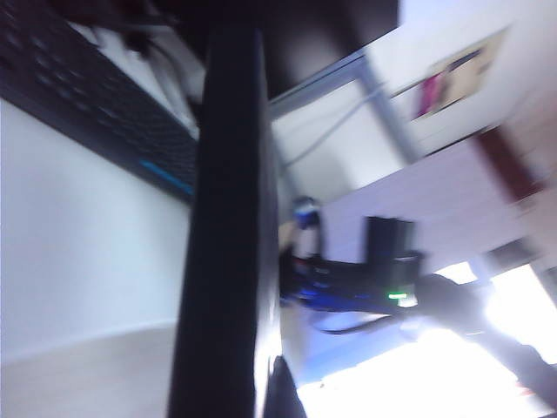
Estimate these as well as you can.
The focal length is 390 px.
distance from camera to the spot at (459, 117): 169.4 cm
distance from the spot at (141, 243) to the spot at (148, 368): 12.4 cm
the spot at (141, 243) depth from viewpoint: 36.4 cm
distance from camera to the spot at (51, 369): 28.5 cm
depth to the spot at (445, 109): 153.8 cm
